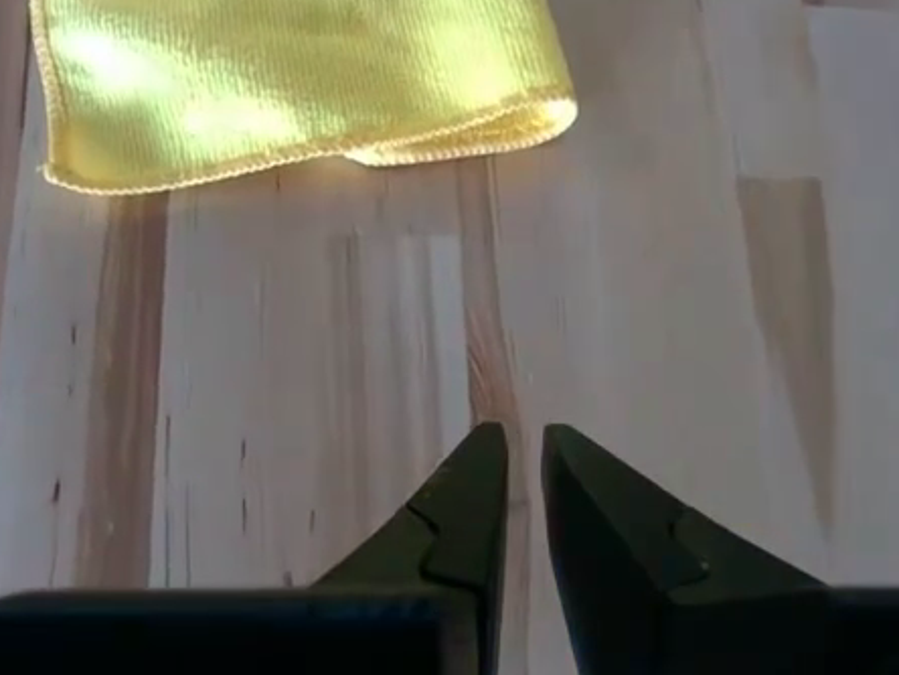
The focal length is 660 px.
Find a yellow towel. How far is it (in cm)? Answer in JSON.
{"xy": [221, 73], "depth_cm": 19.8}
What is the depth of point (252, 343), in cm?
18.9
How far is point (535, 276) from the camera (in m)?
0.202
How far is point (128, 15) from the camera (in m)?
0.199
